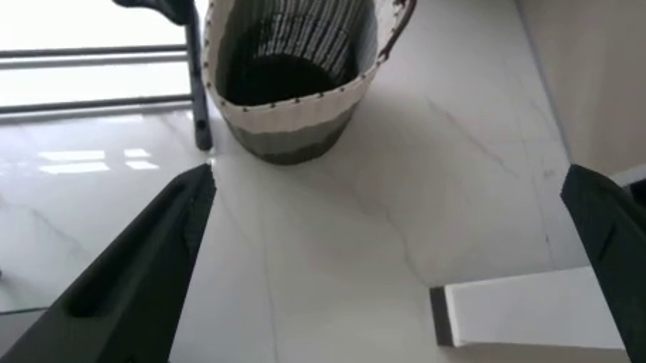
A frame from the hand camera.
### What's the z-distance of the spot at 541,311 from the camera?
0.800 m

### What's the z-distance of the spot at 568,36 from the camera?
1.458 m

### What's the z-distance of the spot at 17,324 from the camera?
0.767 m

